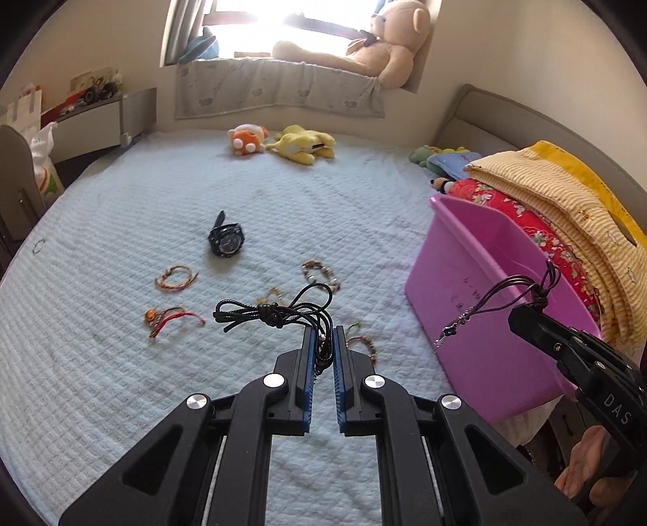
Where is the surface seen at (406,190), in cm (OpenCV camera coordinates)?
(30.4, -29.5, 84.9)

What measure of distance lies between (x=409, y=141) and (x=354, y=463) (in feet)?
5.558

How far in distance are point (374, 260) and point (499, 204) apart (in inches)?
15.25

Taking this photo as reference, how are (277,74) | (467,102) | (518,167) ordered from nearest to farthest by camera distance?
(518,167) < (277,74) < (467,102)

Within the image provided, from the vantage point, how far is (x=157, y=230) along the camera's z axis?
0.433 metres

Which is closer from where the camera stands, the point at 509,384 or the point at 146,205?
the point at 509,384

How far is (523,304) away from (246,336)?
314 millimetres

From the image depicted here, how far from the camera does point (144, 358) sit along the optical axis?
9.89 inches

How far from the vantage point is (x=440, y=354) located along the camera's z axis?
0.341m

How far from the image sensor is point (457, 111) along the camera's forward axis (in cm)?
123.4

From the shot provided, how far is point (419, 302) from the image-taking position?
1.307 ft

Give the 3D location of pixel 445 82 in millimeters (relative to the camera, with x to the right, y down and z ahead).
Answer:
(809, -1247, 1144)

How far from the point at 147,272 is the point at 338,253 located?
1.205ft

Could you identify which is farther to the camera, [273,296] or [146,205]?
[146,205]

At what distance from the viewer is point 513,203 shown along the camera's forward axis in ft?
1.593

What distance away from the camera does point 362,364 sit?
9.1cm

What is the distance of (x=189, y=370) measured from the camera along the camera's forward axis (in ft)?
0.858
